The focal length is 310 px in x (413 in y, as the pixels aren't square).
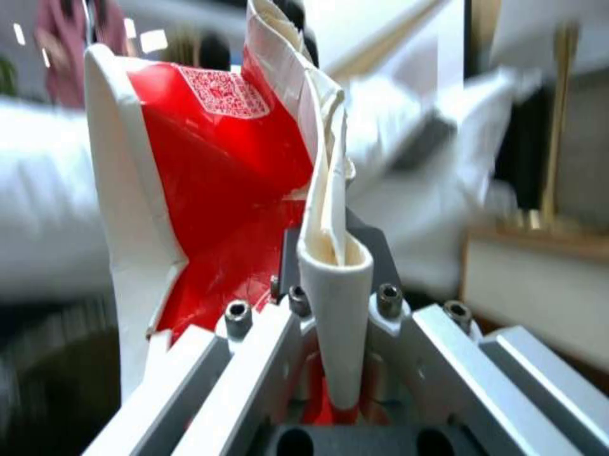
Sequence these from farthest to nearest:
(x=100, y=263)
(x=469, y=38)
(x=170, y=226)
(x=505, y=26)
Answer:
1. (x=469, y=38)
2. (x=505, y=26)
3. (x=100, y=263)
4. (x=170, y=226)

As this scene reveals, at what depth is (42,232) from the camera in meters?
0.487

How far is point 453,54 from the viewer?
116.9cm

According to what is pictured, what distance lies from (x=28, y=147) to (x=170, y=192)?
0.459 m

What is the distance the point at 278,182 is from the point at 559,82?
0.866 m

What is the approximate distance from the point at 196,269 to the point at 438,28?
140.2 centimetres

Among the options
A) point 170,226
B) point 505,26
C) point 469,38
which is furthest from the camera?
point 469,38

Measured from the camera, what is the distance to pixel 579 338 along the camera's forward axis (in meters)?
0.588

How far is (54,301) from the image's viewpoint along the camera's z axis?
512 mm

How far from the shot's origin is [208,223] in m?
0.190

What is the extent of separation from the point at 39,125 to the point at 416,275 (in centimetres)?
79.1

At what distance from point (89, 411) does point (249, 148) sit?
610 mm

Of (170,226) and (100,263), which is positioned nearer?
(170,226)

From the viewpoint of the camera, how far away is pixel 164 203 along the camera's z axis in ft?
0.586

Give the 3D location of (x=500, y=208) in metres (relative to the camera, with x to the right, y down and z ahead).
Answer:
(0.569, -0.046, 0.888)

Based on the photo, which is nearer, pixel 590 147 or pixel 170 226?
pixel 170 226

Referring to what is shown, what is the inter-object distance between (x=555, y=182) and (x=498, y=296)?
264 millimetres

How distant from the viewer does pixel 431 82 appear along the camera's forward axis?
126.6 cm

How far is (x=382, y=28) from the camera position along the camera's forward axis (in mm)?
1650

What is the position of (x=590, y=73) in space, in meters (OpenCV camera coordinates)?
(0.745, -0.306, 0.793)

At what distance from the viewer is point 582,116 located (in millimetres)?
829

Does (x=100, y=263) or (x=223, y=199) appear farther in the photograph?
(x=100, y=263)

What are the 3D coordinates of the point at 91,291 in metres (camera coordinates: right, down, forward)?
(-0.361, 0.078, 0.522)
